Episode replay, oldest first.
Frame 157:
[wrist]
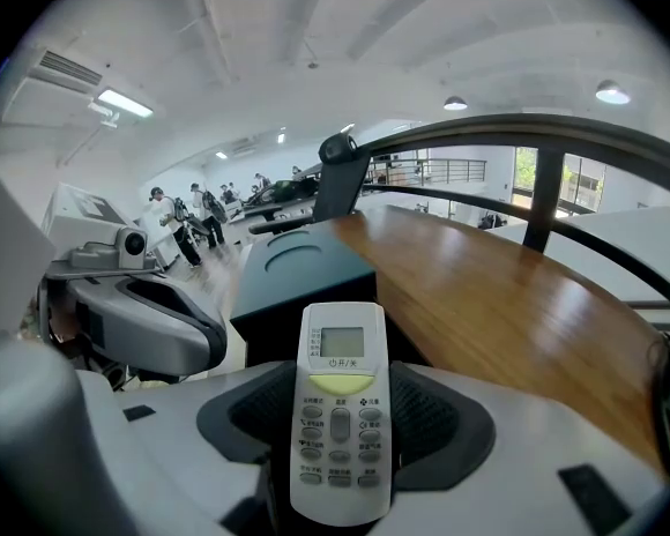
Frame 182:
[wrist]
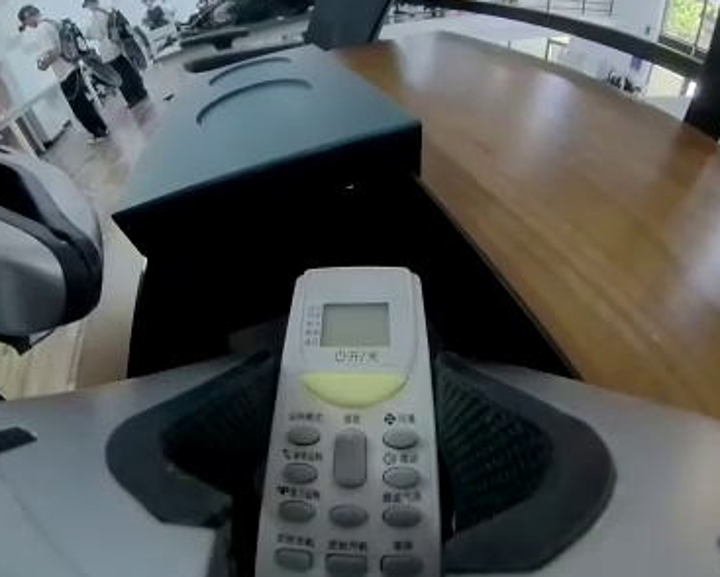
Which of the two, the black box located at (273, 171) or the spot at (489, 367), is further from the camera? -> black box located at (273, 171)
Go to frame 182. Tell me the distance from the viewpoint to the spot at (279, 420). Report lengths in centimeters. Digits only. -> 9.0
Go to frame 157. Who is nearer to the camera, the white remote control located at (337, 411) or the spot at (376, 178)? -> white remote control located at (337, 411)
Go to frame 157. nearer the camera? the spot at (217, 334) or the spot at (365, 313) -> spot at (217, 334)
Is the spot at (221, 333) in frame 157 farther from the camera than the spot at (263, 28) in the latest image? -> no
